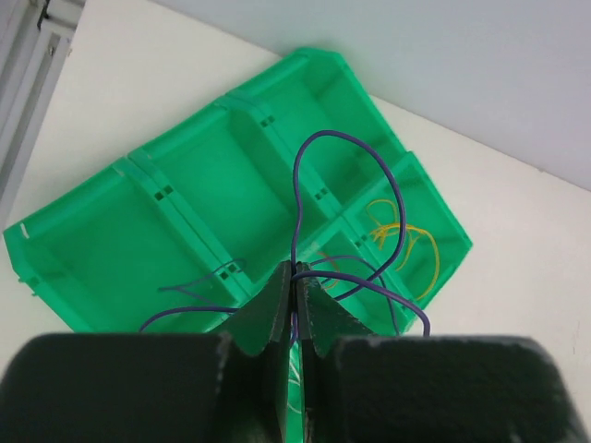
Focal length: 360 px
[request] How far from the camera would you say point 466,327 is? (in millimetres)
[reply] Around 514 millimetres.
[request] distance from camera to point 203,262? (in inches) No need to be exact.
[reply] Maybe 12 inches.
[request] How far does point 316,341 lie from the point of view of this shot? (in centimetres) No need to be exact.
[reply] 7 centimetres from the camera.
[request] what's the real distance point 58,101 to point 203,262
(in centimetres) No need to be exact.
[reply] ~22 centimetres
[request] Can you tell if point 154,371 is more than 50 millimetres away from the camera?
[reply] No.
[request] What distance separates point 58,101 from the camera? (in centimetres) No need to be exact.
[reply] Approximately 36 centimetres.
